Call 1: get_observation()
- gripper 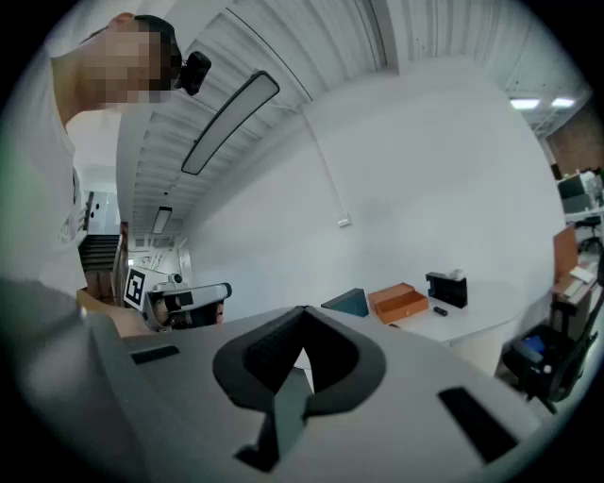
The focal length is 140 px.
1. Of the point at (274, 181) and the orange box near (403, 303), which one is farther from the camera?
The point at (274, 181).
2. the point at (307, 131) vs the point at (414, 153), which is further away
The point at (307, 131).
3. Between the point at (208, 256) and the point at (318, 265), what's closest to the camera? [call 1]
The point at (318, 265).
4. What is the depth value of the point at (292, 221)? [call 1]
Approx. 1191 mm.
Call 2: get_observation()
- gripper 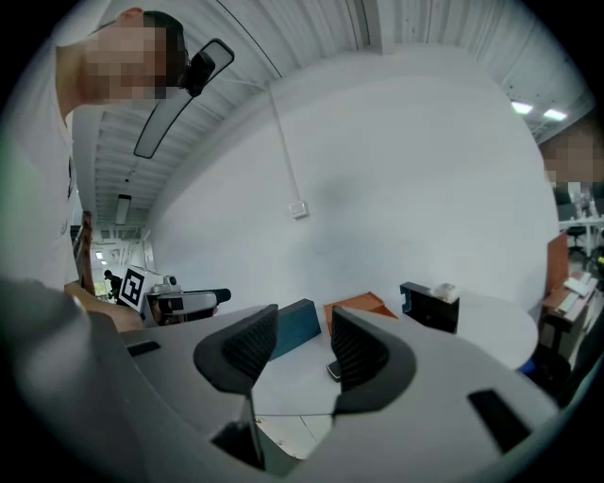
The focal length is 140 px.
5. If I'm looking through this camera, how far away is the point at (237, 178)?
Approx. 970 mm.
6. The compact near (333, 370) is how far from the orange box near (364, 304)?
Approx. 310 mm.
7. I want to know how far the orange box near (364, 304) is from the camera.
Approx. 551 mm.
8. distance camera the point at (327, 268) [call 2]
Approx. 737 mm.
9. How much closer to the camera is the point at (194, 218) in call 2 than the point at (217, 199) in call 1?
621 mm.
